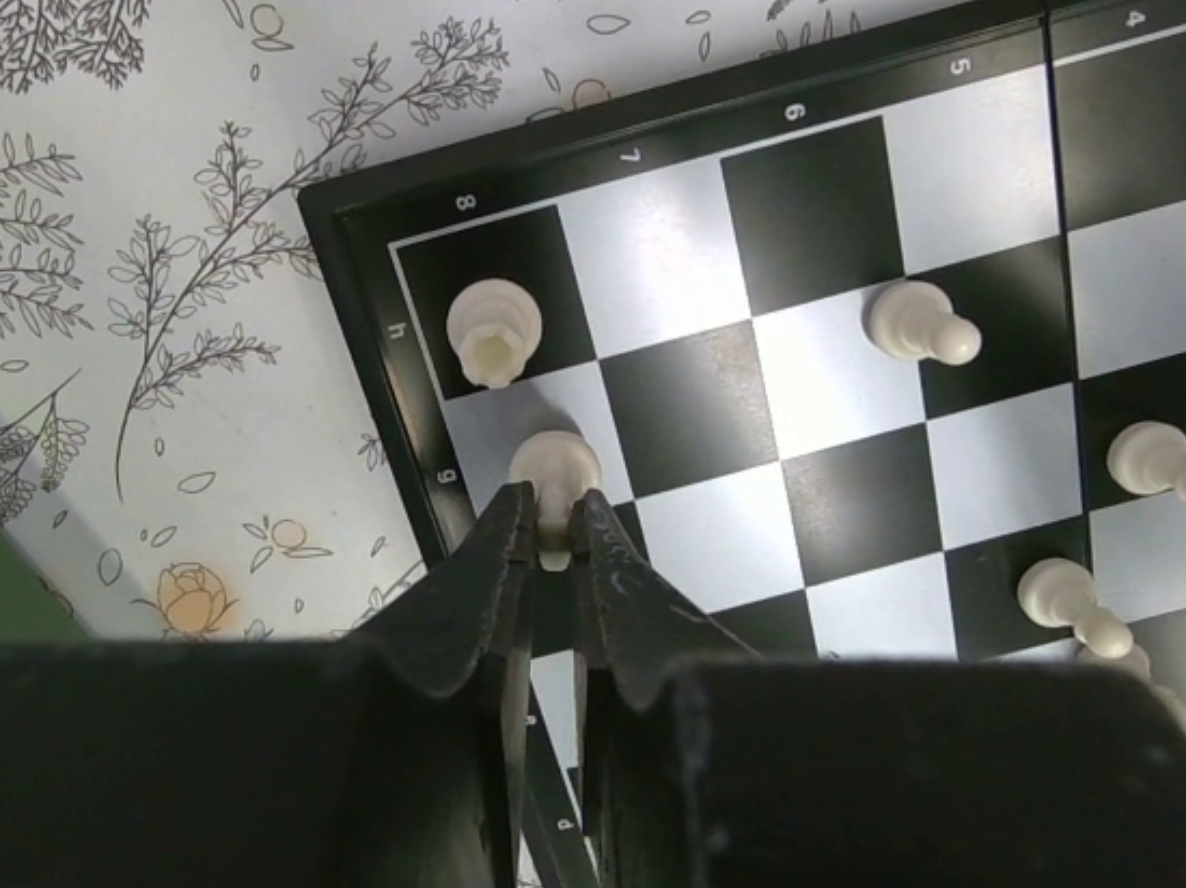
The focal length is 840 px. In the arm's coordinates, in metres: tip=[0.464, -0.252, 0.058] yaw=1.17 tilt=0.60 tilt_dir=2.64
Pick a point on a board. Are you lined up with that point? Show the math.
Board: at (1029, 151)
Going straight down, the gripper lands at: (548, 488)
Error right in the image ≈ 0.092 m
Error up in the image ≈ 0.062 m
Image right, in the arm's axes = (cos(yaw), sin(yaw)) = (cos(1.17), sin(1.17)) = (0.390, 0.921)
Image up, in the arm's axes = (-sin(yaw), cos(yaw)) = (-0.921, 0.390)
Move = error right × image right + error up × image up = 0.092 × (0.390, 0.921) + 0.062 × (-0.921, 0.390) = (-0.021, 0.109) m
Goal = tip + move = (0.464, -0.252) + (-0.021, 0.109) = (0.443, -0.143) m
Distance to move = √((-0.021)² + 0.109²) = 0.111 m
Lined up (within 0.02 m)? 0.111 ≥ 0.02, so no
